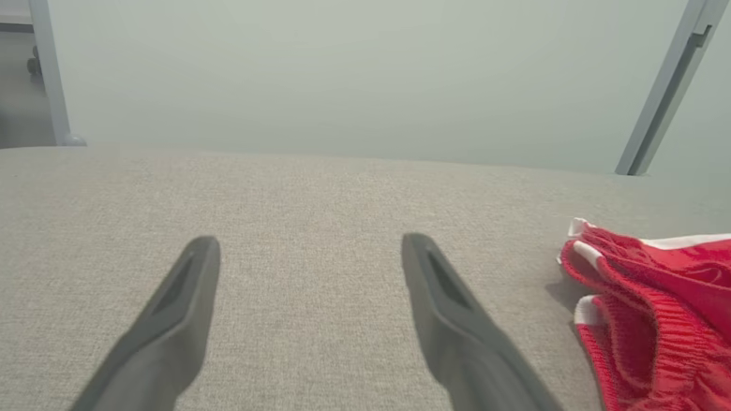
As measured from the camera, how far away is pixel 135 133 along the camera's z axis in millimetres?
734

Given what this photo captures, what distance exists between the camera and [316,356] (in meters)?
0.23

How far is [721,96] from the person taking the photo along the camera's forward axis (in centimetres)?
82.8

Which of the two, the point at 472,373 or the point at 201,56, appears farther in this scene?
the point at 201,56

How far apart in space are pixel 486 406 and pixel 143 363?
0.05 m

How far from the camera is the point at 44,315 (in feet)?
0.75

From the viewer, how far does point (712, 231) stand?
1.394 ft

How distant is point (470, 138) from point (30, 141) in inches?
52.03

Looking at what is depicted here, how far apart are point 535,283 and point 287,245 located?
0.17 m

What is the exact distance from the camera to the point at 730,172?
2.981ft

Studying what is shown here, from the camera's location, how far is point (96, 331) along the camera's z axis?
226 mm

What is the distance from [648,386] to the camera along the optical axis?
218mm

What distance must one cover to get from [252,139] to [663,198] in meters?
0.57

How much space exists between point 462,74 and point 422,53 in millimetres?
75

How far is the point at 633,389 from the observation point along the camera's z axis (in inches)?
8.88

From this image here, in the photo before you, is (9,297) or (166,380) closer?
(166,380)

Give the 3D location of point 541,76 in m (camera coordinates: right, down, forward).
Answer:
(0.279, -0.207, 0.770)

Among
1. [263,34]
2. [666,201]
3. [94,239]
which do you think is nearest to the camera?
[94,239]

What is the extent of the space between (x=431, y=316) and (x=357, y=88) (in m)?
0.69

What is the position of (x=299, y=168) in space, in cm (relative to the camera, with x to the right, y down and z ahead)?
(-6.3, -3.4, 43.5)

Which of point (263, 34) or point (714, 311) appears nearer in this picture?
point (714, 311)

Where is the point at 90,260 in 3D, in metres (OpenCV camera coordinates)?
(-0.173, 0.035, 0.272)

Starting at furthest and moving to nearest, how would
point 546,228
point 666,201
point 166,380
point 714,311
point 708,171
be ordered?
point 708,171 → point 666,201 → point 546,228 → point 714,311 → point 166,380
